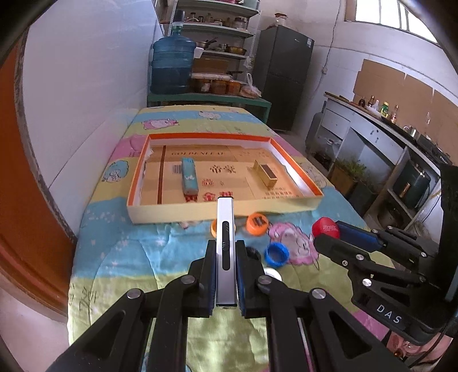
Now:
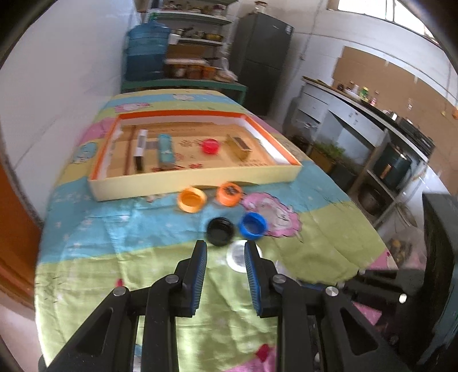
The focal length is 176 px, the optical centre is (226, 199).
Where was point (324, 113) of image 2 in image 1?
[346, 130]
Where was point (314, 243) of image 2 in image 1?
[329, 270]
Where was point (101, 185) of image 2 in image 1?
[138, 210]
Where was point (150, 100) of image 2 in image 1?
[177, 117]
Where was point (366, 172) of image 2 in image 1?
[386, 191]
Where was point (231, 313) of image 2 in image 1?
[253, 330]
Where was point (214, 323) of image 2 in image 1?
[237, 338]
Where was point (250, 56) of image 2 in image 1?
[273, 70]
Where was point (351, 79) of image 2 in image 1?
[372, 94]
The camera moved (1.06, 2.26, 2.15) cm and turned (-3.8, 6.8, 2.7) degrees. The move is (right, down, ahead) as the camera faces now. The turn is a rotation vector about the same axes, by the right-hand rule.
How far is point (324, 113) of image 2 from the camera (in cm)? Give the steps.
Match in image 1: (346, 130)
Lens distortion: too large to triangulate
Estimated depth ~ 112.4 cm
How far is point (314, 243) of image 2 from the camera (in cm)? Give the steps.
Match in image 1: (329, 270)
Lens distortion: too large to triangulate
Estimated depth ~ 19.8 cm
